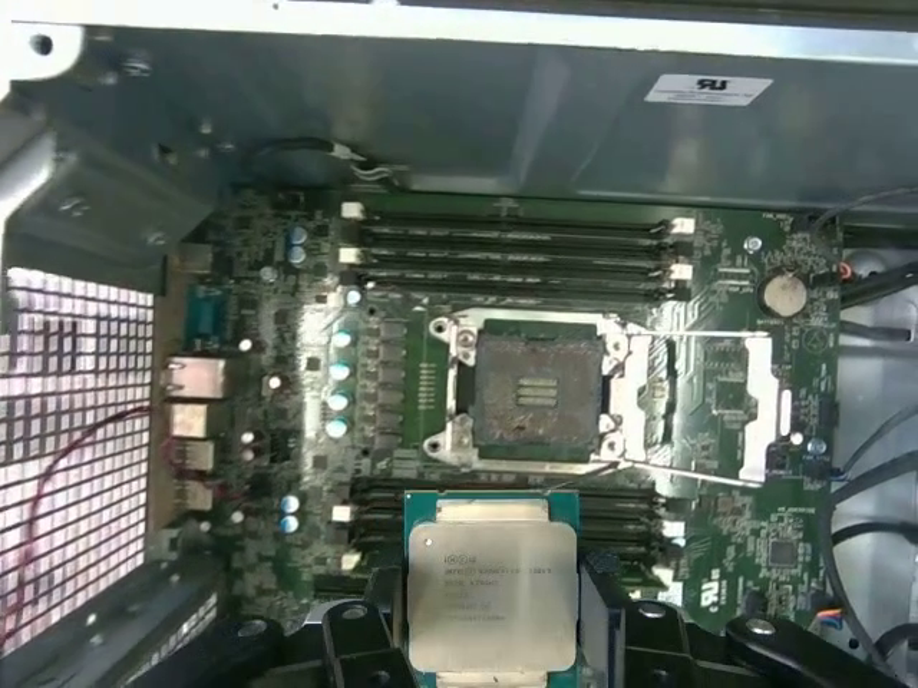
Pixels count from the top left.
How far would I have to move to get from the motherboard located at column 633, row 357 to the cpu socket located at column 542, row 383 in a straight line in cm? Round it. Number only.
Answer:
4
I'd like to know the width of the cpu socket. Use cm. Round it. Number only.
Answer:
9
